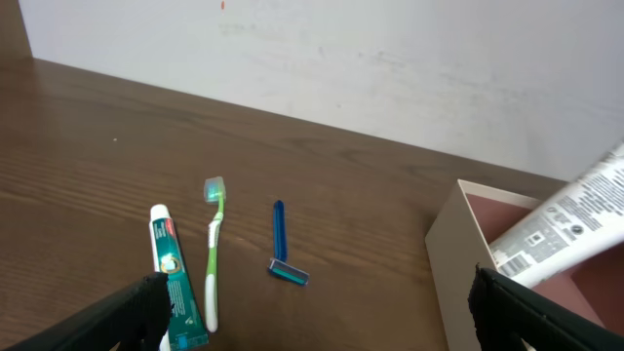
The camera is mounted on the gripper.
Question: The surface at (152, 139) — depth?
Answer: 44.8 cm

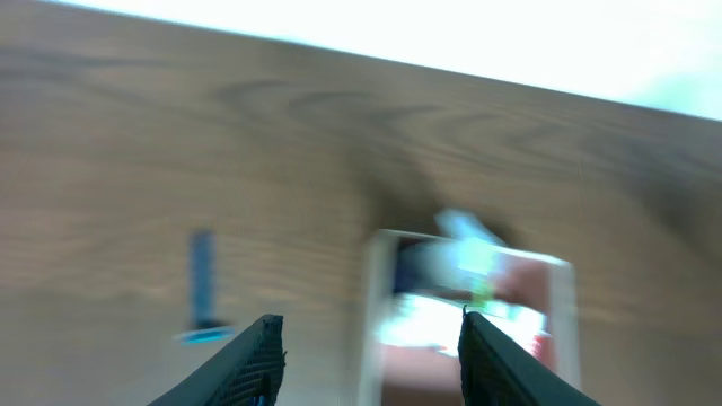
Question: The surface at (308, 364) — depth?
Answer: 38.4 cm

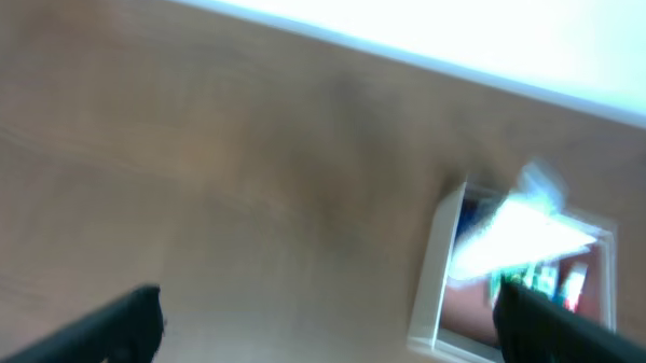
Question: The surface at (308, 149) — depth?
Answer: 54.2 cm

